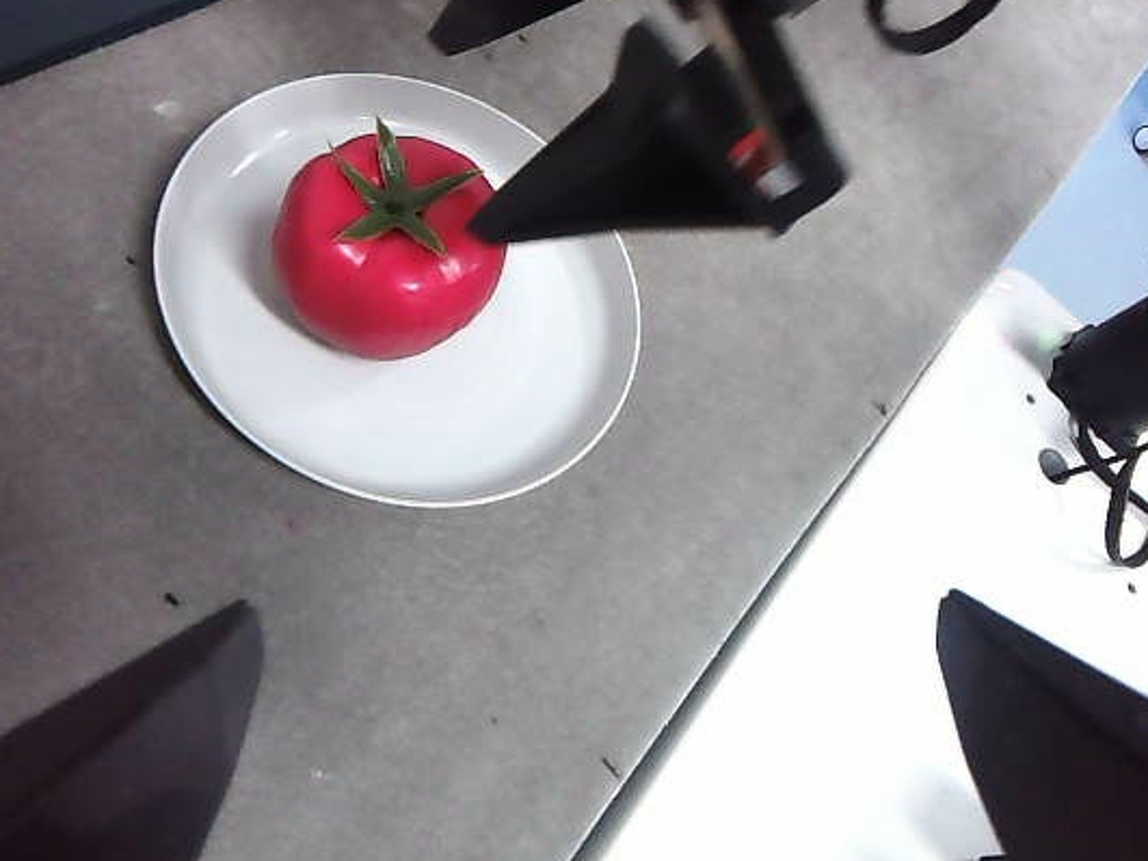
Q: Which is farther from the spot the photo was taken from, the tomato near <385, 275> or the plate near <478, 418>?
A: Looks like the plate.
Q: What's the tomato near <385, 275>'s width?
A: Just about 8.0 centimeters.
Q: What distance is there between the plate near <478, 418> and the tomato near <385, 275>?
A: They're about 7.5 centimeters apart.
